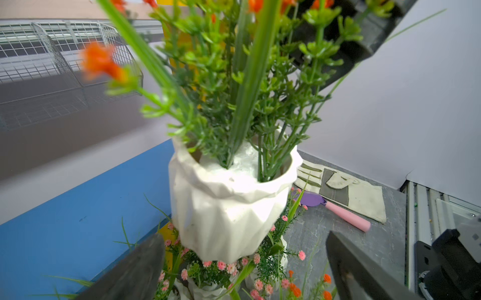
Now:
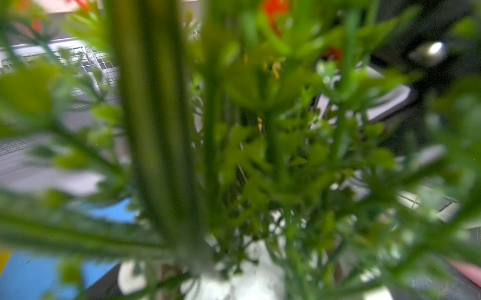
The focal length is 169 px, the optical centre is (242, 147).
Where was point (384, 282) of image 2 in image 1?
moved
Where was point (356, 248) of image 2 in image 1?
moved
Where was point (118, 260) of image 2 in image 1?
moved
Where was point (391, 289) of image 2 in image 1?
moved
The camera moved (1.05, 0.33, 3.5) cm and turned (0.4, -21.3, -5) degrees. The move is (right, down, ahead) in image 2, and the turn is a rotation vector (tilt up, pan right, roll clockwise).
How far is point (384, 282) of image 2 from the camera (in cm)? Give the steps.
Match in image 1: it moved, so can't triangulate
Estimated depth ≈ 6.1 cm
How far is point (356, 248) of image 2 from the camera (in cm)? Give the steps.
Match in image 1: it moved, so can't triangulate
Estimated depth ≈ 7.4 cm
